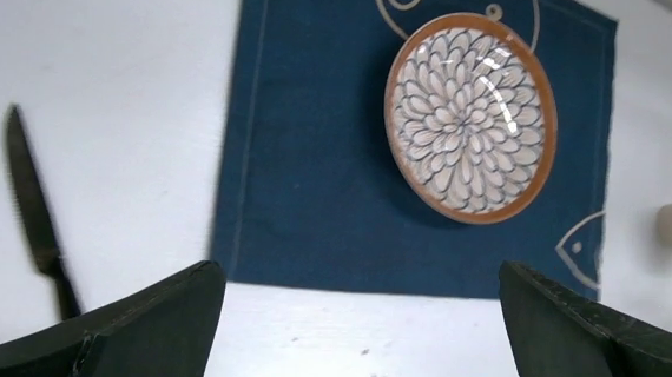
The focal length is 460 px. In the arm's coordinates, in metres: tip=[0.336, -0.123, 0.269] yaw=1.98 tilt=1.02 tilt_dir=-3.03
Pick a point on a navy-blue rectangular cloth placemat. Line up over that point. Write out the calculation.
Navy-blue rectangular cloth placemat: at (318, 210)
Going straight down, the gripper lands at: (237, 257)
Offset right in the image ~ 0.070 m
Offset up in the image ~ 0.041 m
Image right, in the arm's axes = (cos(yaw), sin(yaw)) = (cos(1.98), sin(1.98)) = (-0.398, 0.917)
Image up, in the arm's axes = (-sin(yaw), cos(yaw)) = (-0.917, -0.398)
Move = offset right * image right + offset up * image up = 0.070 * (-0.398, 0.917) + 0.041 * (-0.917, -0.398) = (-0.065, 0.048) m
Target = tip + move = (0.336, -0.123) + (-0.065, 0.048) = (0.271, -0.075) m
Length of the move = sqrt((-0.065)**2 + 0.048**2) = 0.081 m
Lined up to begin with (within 0.02 m)? 0.081 >= 0.02, so no
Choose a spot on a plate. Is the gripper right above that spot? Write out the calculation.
Plate: at (470, 106)
Going straight down, the gripper lands at: (237, 257)
Offset right in the image ~ 0.232 m
Offset up in the image ~ 0.155 m
Image right, in the arm's axes = (cos(yaw), sin(yaw)) = (cos(1.98), sin(1.98)) = (-0.398, 0.917)
Image up, in the arm's axes = (-sin(yaw), cos(yaw)) = (-0.917, -0.398)
Move = offset right * image right + offset up * image up = 0.232 * (-0.398, 0.917) + 0.155 * (-0.917, -0.398) = (-0.234, 0.151) m
Target = tip + move = (0.336, -0.123) + (-0.234, 0.151) = (0.102, 0.028) m
Length of the move = sqrt((-0.234)**2 + 0.151**2) = 0.278 m
Lined up (within 0.02 m)? 0.278 >= 0.02, so no
